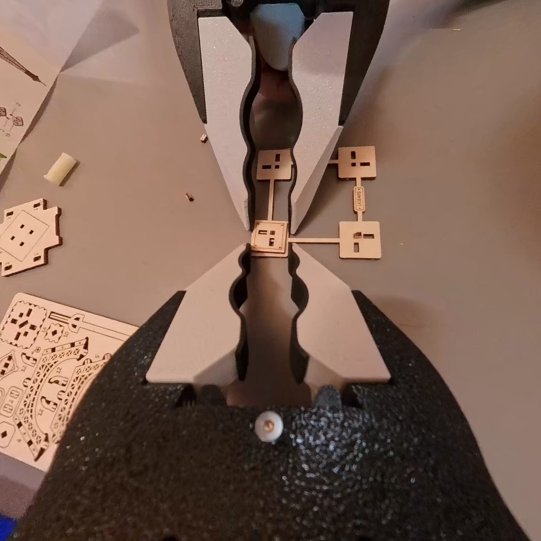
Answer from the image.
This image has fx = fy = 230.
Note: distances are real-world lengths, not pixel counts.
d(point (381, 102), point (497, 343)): 18.3 centimeters.
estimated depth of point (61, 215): 18.1 centimeters.
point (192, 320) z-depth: 8.1 centimeters.
